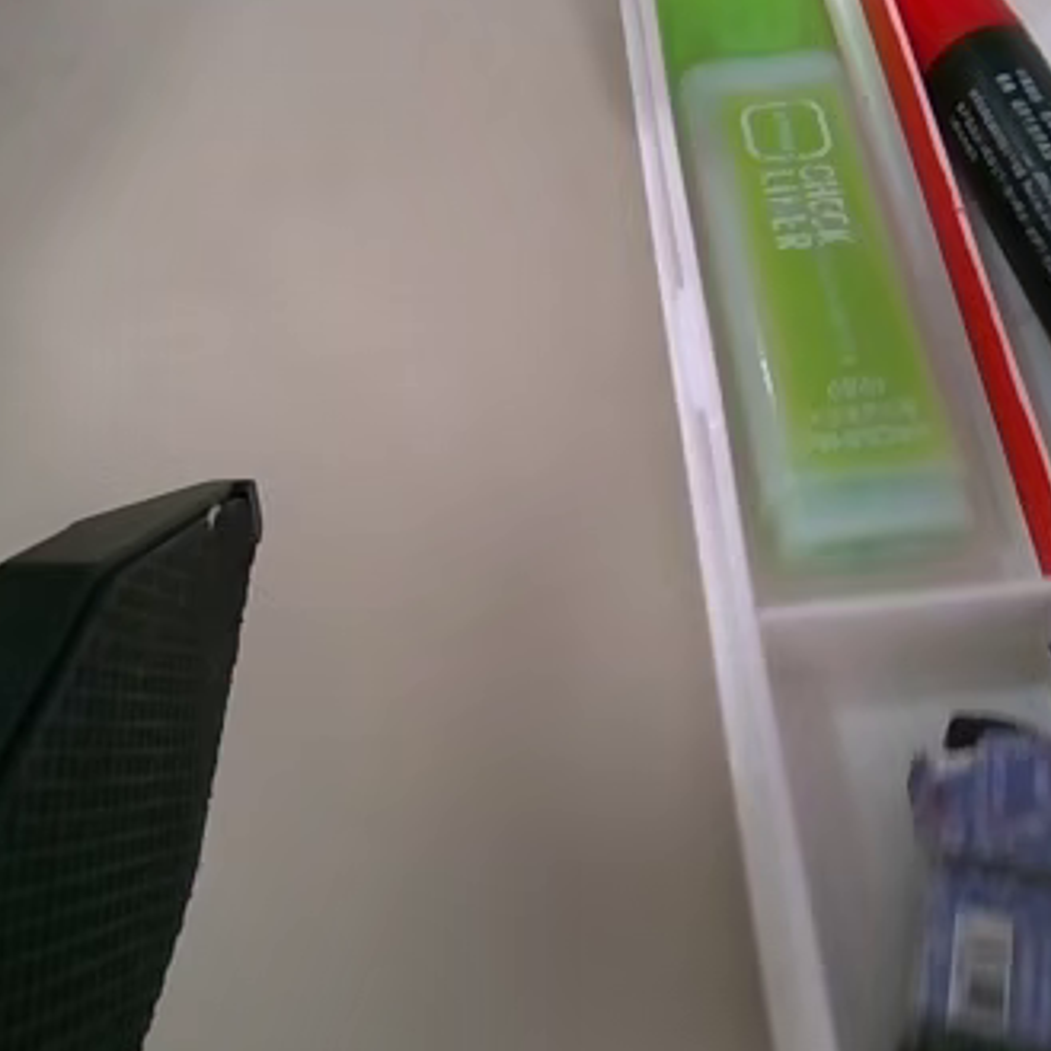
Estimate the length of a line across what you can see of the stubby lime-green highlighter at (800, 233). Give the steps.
Real size ~ 2.6 cm
Edges: (707, 256), (881, 214)
Apparent size = sqrt((881 - 707)**2 + (256 - 214)**2) = 179 px
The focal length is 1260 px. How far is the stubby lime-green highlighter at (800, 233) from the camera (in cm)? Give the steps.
Depth = focal length * real size / apparent size = 1260 * 2.6 / 179 = 18.3 cm
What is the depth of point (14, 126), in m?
0.226
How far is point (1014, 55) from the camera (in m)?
0.189
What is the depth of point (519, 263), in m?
0.203
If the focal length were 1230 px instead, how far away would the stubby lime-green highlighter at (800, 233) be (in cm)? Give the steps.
Depth = focal length * real size / apparent size = 1230 * 2.6 / 179 = 17.9 cm
